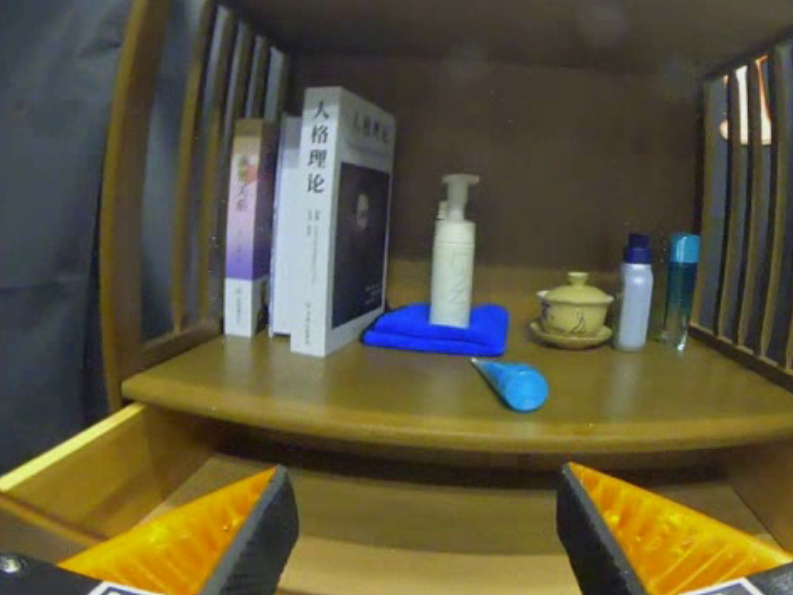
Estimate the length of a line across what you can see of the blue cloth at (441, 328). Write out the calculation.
Actual size ≈ 13.4 cm
Endpoints: (370, 327), (506, 330)
Apparent size = sqrt((506 - 370)^2 + (330 - 327)^2) = 136 px
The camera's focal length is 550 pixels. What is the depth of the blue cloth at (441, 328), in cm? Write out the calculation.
Depth = focal length * actual size / apparent size = 550 * 13.4 / 136 = 54.2 cm
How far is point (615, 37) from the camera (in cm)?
50.6
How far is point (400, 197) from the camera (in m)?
0.67
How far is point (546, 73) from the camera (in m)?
0.65
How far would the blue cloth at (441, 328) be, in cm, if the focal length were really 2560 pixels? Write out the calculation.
Depth = focal length * actual size / apparent size = 2560 * 13.4 / 136 = 252.2 cm
